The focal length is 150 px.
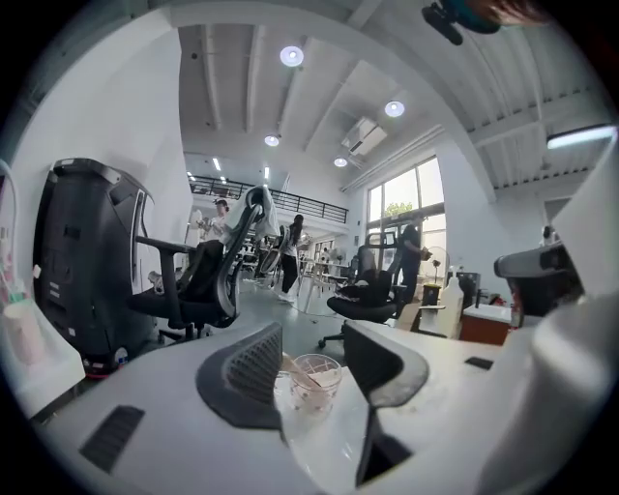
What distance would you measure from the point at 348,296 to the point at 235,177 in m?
7.783

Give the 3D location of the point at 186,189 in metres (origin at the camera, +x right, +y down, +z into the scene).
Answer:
(-3.008, -1.399, 2.735)

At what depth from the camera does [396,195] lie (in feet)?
15.234

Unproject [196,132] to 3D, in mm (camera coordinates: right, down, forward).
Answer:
(-4870, -4916, 4257)

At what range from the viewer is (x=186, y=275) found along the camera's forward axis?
2.313 feet

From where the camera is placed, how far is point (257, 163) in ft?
18.824

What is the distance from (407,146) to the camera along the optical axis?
3466mm

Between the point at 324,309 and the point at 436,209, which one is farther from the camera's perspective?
the point at 436,209

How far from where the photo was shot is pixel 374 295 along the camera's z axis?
3.854 ft

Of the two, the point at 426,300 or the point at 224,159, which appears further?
the point at 224,159

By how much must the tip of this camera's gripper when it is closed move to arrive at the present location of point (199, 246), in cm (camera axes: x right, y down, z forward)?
(-67.2, -6.4, 63.6)

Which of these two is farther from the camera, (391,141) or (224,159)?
(224,159)

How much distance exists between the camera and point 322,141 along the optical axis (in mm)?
5225

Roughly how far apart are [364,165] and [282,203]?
3.724m

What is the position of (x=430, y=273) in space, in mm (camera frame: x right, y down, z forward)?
(3025, 640, 3046)

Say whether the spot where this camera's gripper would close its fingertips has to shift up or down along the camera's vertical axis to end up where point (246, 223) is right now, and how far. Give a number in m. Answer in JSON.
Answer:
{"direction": "up", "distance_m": 0.176}

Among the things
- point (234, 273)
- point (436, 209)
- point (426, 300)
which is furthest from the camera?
point (436, 209)

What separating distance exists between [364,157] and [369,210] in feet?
7.337

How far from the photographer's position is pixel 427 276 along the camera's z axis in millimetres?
3137

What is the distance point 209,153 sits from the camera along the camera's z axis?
491.0 cm

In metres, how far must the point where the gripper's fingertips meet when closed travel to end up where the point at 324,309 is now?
2.322

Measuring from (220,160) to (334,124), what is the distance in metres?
5.143

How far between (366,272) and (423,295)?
238.1 cm

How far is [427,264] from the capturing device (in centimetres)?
323.6

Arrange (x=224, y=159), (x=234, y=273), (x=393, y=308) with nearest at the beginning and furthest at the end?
(x=234, y=273)
(x=393, y=308)
(x=224, y=159)

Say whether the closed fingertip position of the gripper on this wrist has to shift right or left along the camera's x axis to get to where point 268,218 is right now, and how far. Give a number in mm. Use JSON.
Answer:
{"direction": "left", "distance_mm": 282}

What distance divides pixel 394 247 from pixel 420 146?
450.6 centimetres
